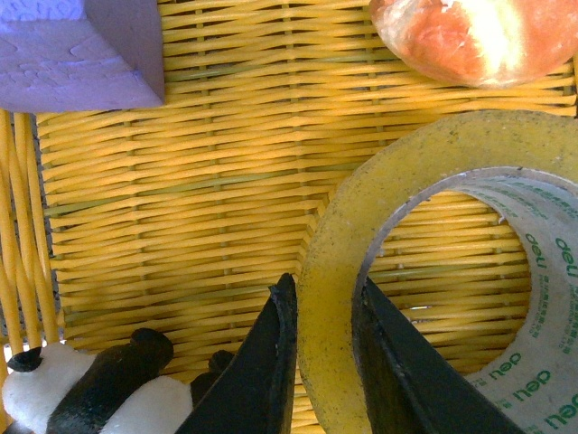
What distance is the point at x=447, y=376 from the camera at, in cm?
Around 6.4 cm.
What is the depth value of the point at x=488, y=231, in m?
The point at x=488, y=231 sits about 0.142 m away.
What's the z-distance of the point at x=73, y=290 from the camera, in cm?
Around 14.5 cm.
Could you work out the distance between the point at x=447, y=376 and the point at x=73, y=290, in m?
Just about 0.141 m.
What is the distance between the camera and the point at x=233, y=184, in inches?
The camera is 5.8 in from the point at x=233, y=184.
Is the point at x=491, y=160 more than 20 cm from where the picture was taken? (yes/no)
No
